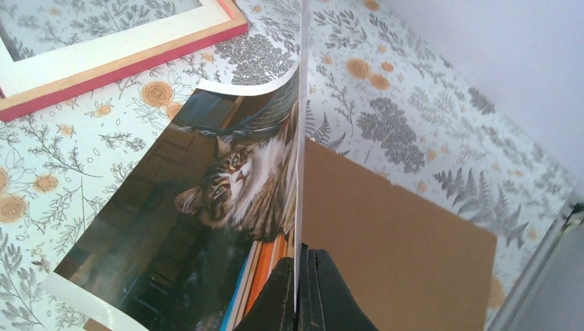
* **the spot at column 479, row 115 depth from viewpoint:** 494 millimetres
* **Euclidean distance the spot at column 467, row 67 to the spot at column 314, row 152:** 332 millimetres
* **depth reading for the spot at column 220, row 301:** 308 millimetres
